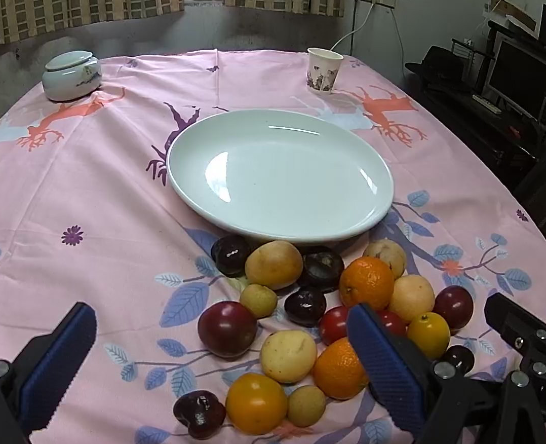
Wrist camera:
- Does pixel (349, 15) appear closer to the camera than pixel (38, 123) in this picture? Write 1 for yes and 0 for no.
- 0
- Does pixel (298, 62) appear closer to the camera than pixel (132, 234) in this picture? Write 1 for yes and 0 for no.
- 0
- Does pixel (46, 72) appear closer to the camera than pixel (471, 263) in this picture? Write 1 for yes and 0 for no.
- 0
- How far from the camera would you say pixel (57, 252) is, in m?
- The range from the camera to pixel (57, 252) is 0.249m.
